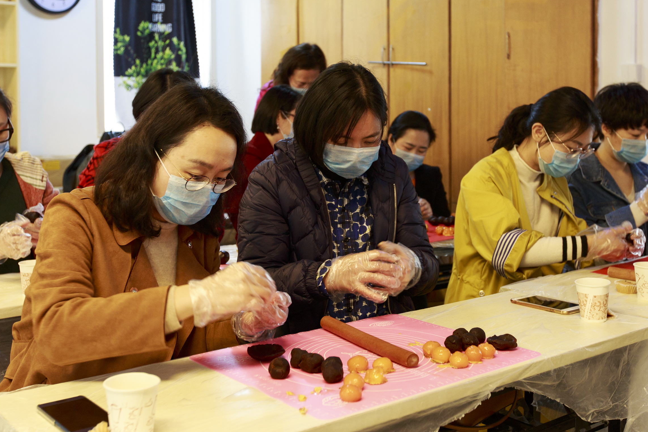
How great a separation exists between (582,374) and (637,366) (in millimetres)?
197

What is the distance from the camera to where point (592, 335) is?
153 centimetres

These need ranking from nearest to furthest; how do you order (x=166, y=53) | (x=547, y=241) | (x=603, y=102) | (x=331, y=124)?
(x=331, y=124)
(x=547, y=241)
(x=603, y=102)
(x=166, y=53)

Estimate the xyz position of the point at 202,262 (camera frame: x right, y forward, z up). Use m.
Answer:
(-0.29, 1.64, -0.11)

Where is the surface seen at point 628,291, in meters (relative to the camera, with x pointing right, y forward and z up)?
(0.87, 1.94, -0.22)

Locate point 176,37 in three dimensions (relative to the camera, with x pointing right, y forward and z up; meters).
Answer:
(-1.36, 6.28, 1.65)

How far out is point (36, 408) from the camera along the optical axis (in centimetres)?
113

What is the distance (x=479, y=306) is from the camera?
182 centimetres

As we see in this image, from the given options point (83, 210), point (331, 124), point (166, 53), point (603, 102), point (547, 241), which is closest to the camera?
point (83, 210)

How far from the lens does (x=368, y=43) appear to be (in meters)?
4.92

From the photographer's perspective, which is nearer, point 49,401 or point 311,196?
point 49,401

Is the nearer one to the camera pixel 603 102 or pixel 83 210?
pixel 83 210

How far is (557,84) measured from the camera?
3.83 meters

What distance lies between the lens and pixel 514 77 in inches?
156

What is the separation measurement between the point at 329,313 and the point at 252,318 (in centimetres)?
41

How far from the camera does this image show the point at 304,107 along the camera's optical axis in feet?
6.10

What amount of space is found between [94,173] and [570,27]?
8.92 ft

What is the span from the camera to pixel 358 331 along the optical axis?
148 cm

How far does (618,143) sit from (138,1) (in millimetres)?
4595

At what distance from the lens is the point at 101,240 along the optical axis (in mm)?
1392

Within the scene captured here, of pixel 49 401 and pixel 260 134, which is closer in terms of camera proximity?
pixel 49 401

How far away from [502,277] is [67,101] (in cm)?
444

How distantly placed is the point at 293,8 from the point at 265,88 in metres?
1.68
